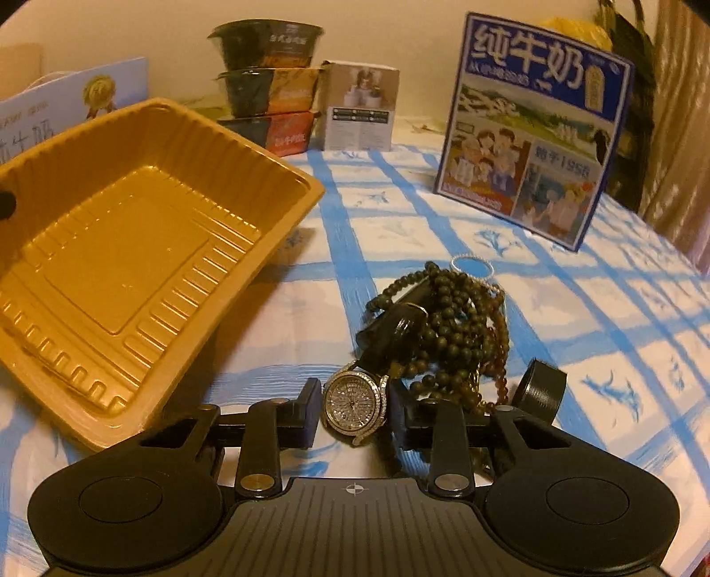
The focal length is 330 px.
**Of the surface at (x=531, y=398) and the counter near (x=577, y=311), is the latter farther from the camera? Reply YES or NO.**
YES.

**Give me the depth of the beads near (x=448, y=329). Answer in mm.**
~192 mm.

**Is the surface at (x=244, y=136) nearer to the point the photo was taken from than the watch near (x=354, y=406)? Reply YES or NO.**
NO.

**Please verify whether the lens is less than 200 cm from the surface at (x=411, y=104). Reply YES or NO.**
YES.

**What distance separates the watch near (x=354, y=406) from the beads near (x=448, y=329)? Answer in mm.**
~76 mm.

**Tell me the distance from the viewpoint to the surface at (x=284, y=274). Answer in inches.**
~10.3 in.

